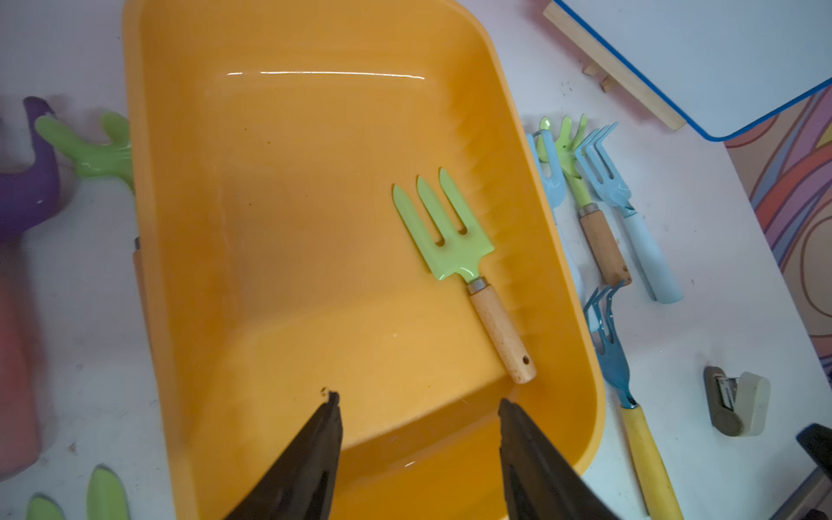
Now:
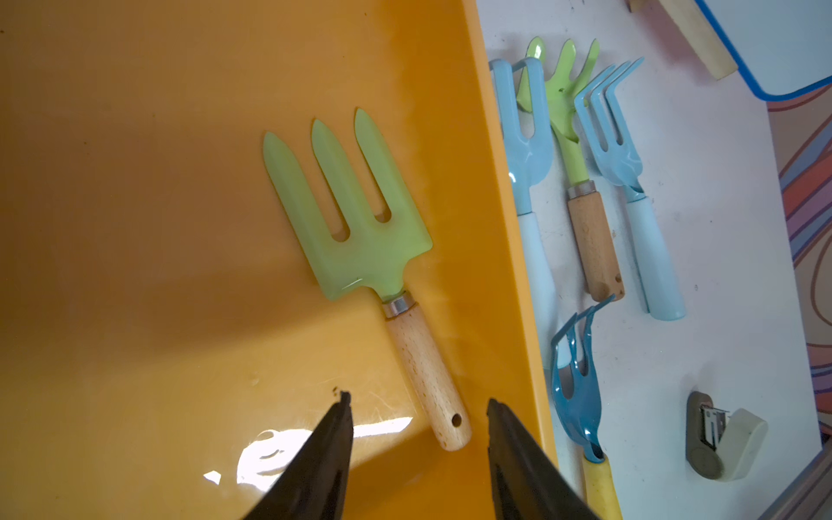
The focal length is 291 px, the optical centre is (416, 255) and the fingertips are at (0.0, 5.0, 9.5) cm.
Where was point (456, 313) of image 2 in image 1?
[516, 292]
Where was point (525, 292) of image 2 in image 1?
[567, 273]
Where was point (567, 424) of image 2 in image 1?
[604, 374]
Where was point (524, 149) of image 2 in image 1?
[546, 185]
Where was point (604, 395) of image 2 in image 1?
[630, 361]
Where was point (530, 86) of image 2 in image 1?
[545, 145]
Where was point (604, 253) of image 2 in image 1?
[612, 252]
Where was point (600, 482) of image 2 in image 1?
[636, 423]
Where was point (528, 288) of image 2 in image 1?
[568, 270]
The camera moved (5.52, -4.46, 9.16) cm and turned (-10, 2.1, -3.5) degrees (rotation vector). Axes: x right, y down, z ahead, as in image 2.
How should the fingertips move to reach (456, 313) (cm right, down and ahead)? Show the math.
Match in image 1: (516, 292)
Lens distortion: small
Corrected for the turn = (516, 292) rotated by (10, -2.1, 3.5) degrees = (503, 246)
Disparity in y = 246 − 313 = -67 px
Pixels from centre = 246 − 255 = -9 px
Depth = (focal length × move down − pixels from centre × move ahead) / disparity = (291 × (-4.46) − (-9) × 9.16) / (-67) = (-1297.86 − (-82.44)) / (-67) = -1215.42 / (-67) = 18.1 cm
Right of the camera ≈ 2.5 cm
Down from the camera ≈ 3.4 cm
Offset = (right, down, depth) − fingertips = (2.5, 3.4, 18.1) − (0.0, 5.0, 9.5) = (2.5, -1.6, 8.6) cm
Between the fingers? no
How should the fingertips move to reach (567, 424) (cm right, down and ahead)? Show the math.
Match in image 1: (604, 374)
Lens distortion: small
Corrected for the turn = (604, 374) rotated by (10, -2.1, 3.5) degrees = (574, 326)
Disparity in y = 326 − 424 = -98 px
Pixels from centre = 326 − 255 = 71 px
Depth = (focal length × move down − pixels from centre × move ahead) / disparity = (291 × (-4.46) − 71 × 9.16) / (-98) = (-1297.86 − 650.36) / (-98) = -1948.22 / (-98) = 19.9 cm
Right of the camera ≈ 10.3 cm
Down from the camera ≈ 10.8 cm
Offset = (right, down, depth) − fingertips = (10.3, 10.8, 19.9) − (0.0, 5.0, 9.5) = (10.3, 5.8, 10.4) cm
Between the fingers? no
